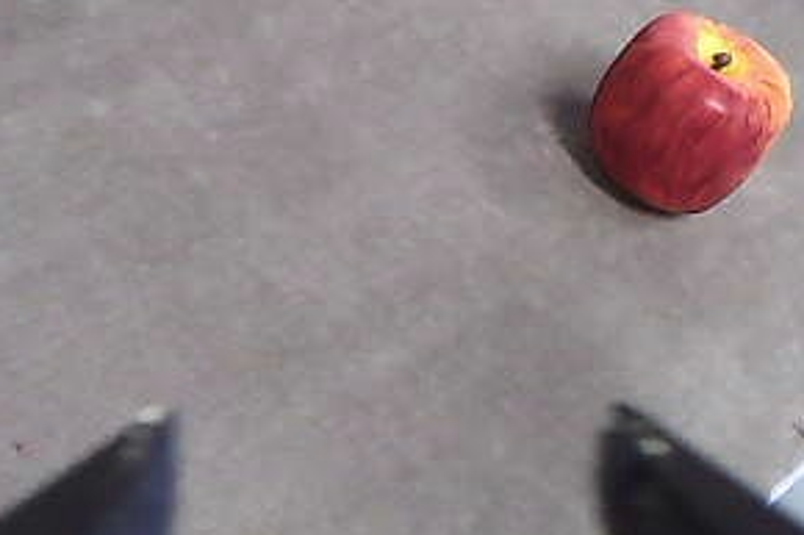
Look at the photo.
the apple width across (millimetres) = 68
